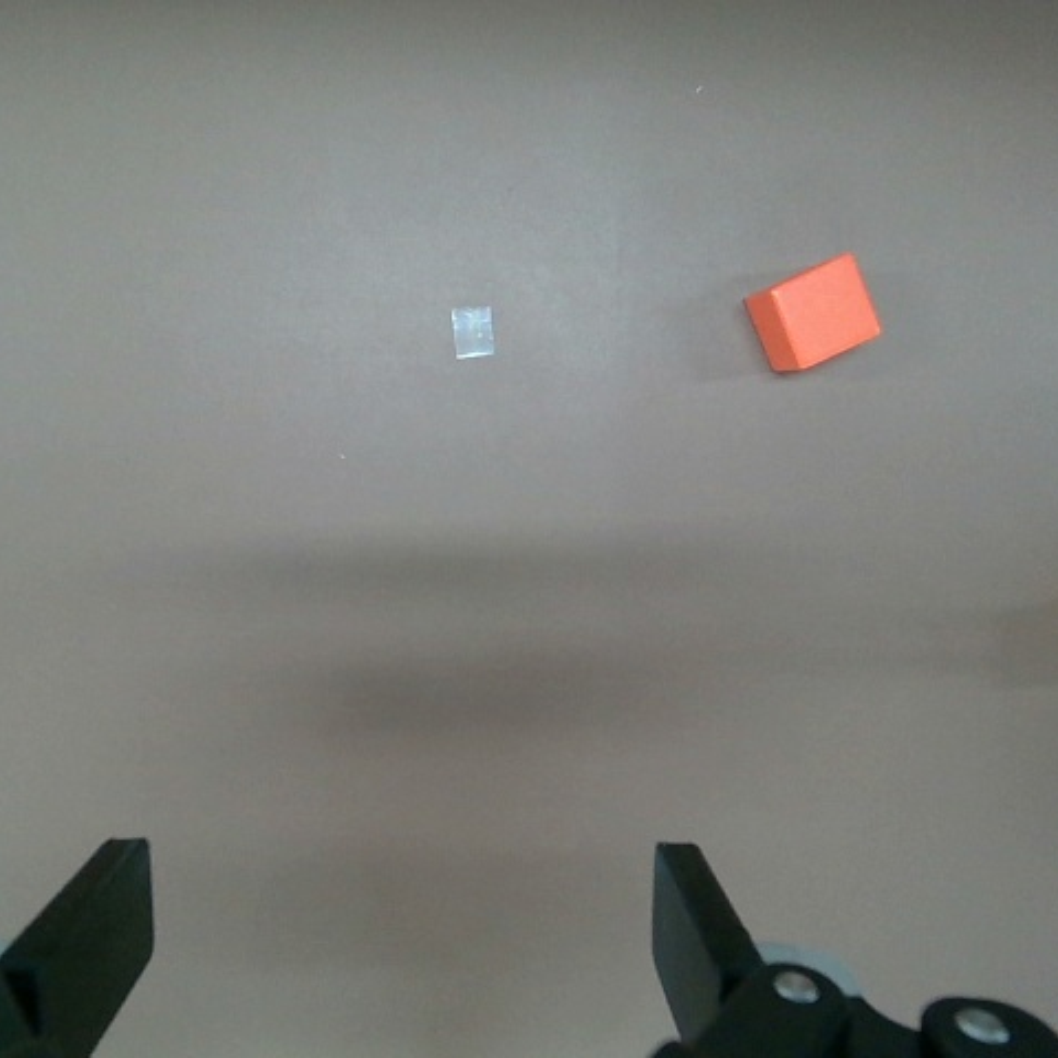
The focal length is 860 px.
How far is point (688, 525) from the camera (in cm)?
54.5
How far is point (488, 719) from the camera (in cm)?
56.9
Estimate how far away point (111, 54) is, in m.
0.508
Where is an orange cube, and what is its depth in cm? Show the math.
Position in the image: (812, 318)
Edge pixels: (797, 276), (832, 355)
Size in the image = sqrt((832 - 797)^2 + (355 - 276)^2) = 86 px
True size: about 4.8 cm
Distance = focal length * true size / size in the image = 860 * 4.8 / 86 = 48.0 cm
